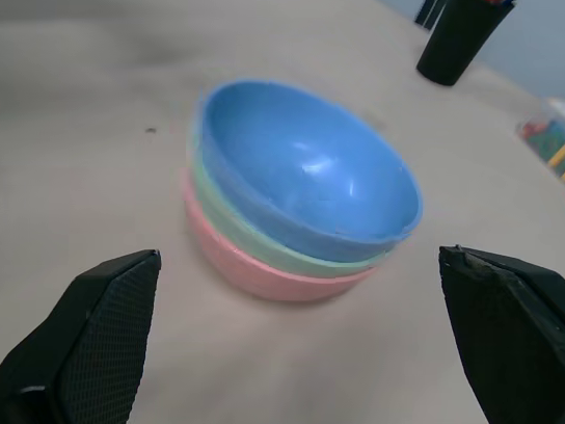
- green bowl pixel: (249, 234)
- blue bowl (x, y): (304, 169)
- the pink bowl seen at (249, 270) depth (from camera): 22 cm.
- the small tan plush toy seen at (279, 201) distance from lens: Can't see any small tan plush toy.
